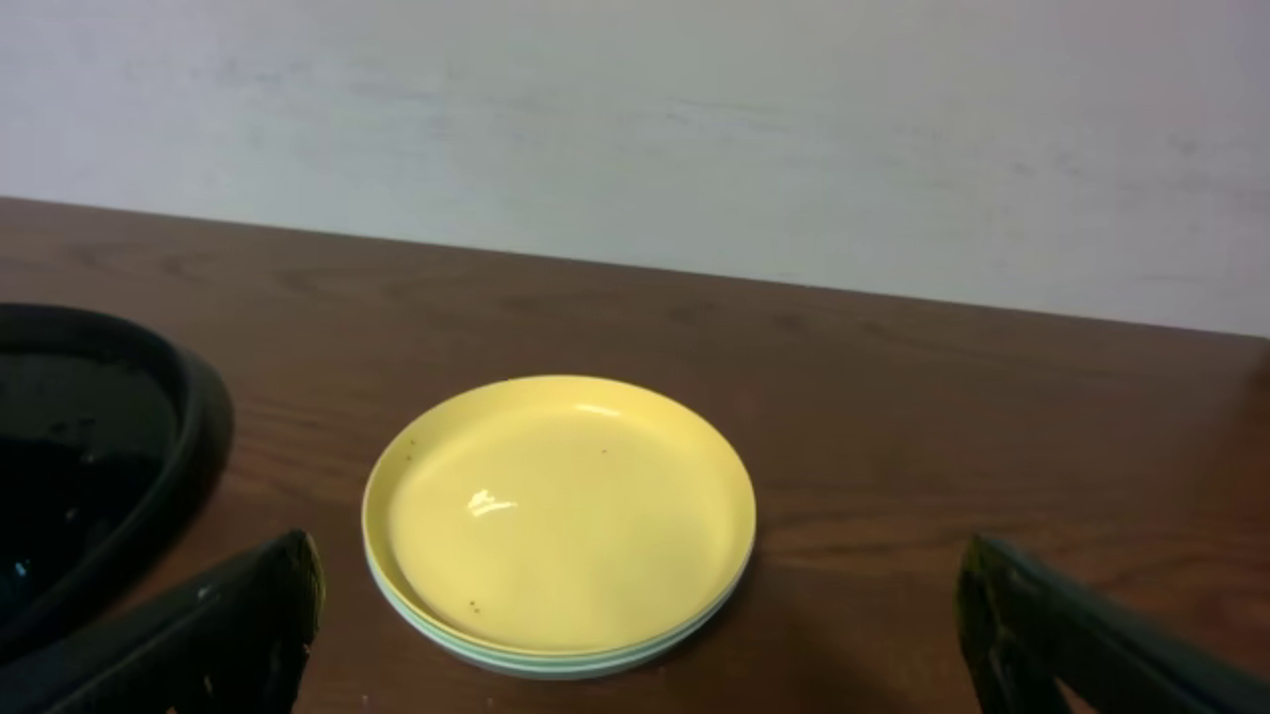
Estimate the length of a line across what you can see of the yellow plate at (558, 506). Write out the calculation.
Real size ≈ 18.3 cm
Opposite edges: (364, 516), (755, 516)
Size in pixels = 755 - 364 = 391 px
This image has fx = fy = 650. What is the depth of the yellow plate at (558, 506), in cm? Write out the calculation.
Distance from the camera = focal length × real size / size in pixels = 650 × 18.3 / 391 = 30.4 cm
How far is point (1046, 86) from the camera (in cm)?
50.4
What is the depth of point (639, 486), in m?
0.343
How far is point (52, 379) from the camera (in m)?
0.392
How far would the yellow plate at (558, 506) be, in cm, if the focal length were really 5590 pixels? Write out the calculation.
Distance from the camera = focal length × real size / size in pixels = 5590 × 18.3 / 391 = 261.6 cm
